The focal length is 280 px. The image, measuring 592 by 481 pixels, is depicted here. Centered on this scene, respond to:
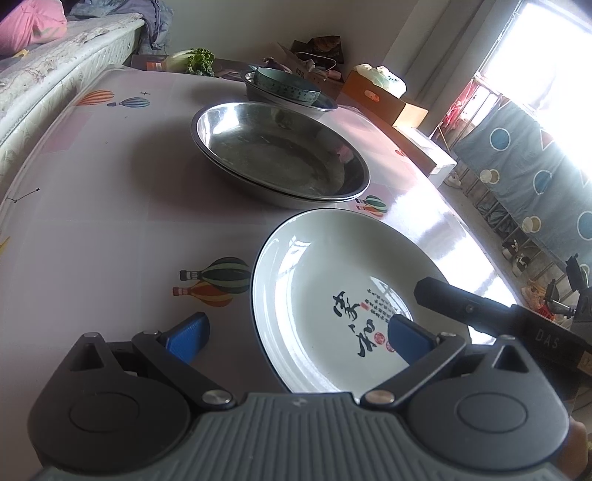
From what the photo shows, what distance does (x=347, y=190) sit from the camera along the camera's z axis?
0.277 m

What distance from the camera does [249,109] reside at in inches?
11.96

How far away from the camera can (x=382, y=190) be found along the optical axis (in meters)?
0.372

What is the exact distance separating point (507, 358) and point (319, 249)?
159mm

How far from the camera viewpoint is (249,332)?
0.543 ft

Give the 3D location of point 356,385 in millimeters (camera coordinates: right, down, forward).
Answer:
(37, 85, 160)

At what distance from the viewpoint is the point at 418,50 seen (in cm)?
128.5

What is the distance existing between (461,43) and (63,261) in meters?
1.915

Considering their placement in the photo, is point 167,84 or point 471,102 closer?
point 167,84

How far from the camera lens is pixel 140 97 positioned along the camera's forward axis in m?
0.305

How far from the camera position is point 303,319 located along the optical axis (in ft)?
0.587

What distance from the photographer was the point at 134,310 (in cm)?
14.2

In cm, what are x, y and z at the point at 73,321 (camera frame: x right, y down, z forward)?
(-13.2, 4.0, 11.8)

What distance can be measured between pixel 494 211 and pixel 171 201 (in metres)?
2.688

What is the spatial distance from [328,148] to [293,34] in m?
1.981

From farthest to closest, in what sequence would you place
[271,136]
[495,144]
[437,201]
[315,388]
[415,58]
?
[495,144]
[415,58]
[437,201]
[271,136]
[315,388]

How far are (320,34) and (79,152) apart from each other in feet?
7.123

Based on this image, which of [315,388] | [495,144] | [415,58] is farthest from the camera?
[495,144]

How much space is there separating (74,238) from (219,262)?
114 millimetres

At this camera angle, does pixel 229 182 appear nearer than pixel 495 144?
Yes

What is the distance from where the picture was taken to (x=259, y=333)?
5.17 inches

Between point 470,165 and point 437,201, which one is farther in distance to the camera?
point 470,165

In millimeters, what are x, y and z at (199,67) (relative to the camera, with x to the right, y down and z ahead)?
(-213, -401, 474)
